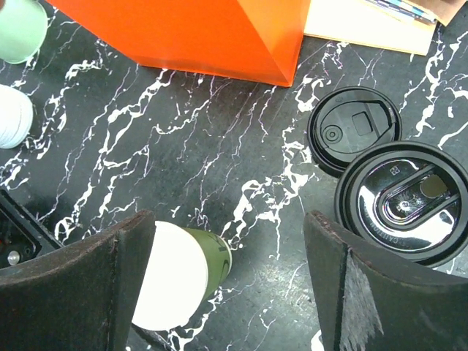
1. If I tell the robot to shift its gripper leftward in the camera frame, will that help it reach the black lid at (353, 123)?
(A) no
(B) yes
(A) no
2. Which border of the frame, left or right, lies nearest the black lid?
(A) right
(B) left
(A) right
